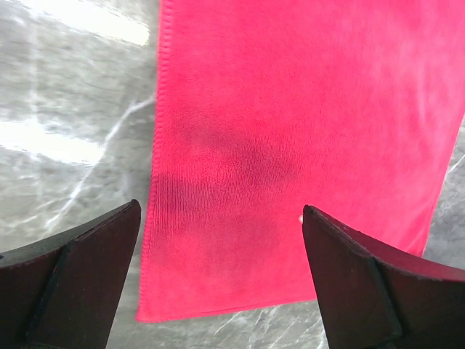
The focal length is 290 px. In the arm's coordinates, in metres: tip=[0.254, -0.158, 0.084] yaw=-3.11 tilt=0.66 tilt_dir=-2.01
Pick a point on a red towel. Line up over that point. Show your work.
Red towel: pixel (325, 105)
Going straight down, the gripper lands at: (193, 172)
Offset right in the picture ≈ 0.106 m
Offset up in the picture ≈ 0.049 m
Picture right, in the arm's axes = (cos(yaw), sin(yaw)) = (cos(-3.11), sin(-3.11)) = (-1.000, -0.032)
Picture up, in the arm's axes = (-sin(yaw), cos(yaw)) = (0.032, -1.000)
Move = offset right · picture right + offset up · picture up = 0.106 · (-1.000, -0.032) + 0.049 · (0.032, -1.000) = (-0.104, -0.052) m
New position = tip + move = (0.254, -0.158) + (-0.104, -0.052) = (0.150, -0.210) m
Length of the move = √((-0.104)² + (-0.052)²) = 0.116 m
Already lined up (within 0.02 m)? 0.116 ≥ 0.02, so no
